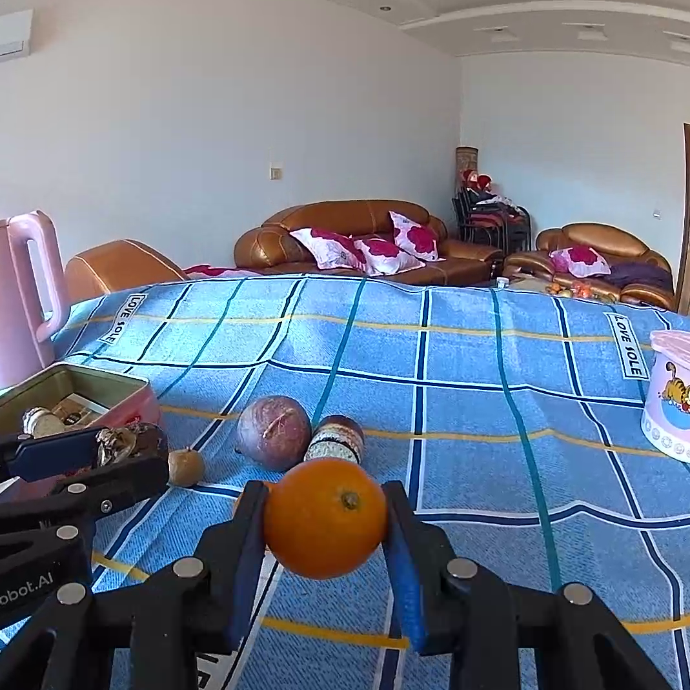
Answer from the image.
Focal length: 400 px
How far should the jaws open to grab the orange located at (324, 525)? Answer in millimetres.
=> 33 mm
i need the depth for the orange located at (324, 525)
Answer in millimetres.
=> 95 mm
